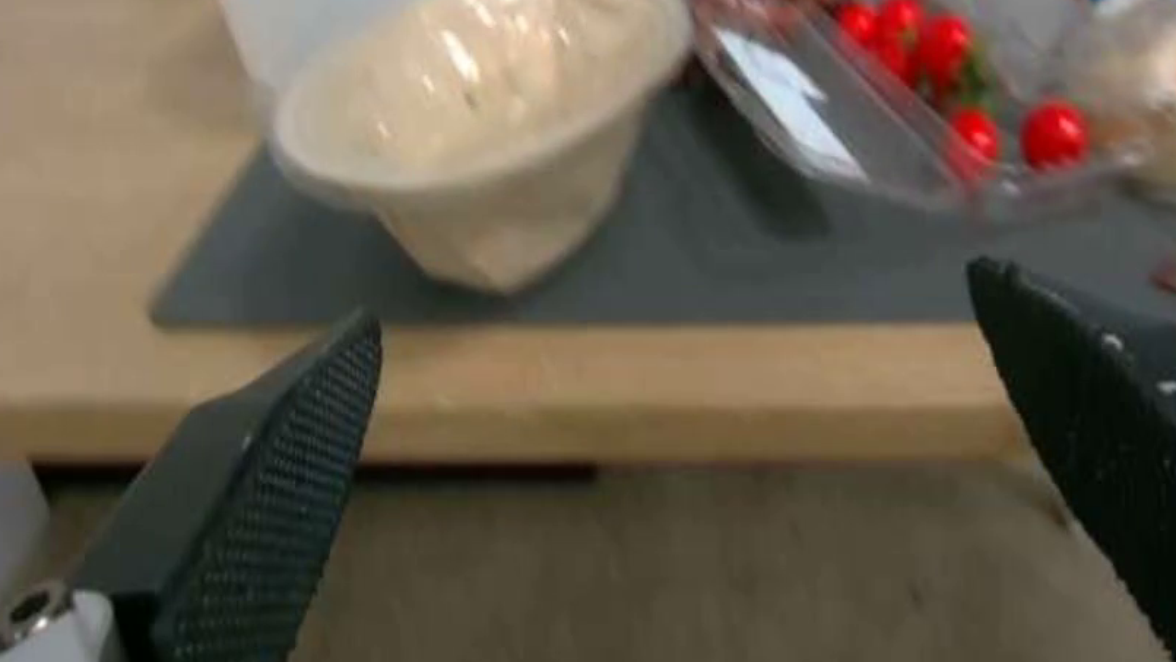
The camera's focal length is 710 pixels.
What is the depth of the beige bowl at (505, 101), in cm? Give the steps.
Physical size ≈ 12.1 cm
Edges: (386, 21), (620, 179)
Apparent size = sqrt((620 - 386)^2 + (179 - 21)^2) = 282 px
Depth = focal length * physical size / apparent size = 710 * 12.1 / 282 = 30.5 cm
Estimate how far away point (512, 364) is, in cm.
25.9
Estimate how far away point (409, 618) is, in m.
0.99
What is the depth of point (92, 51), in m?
0.47
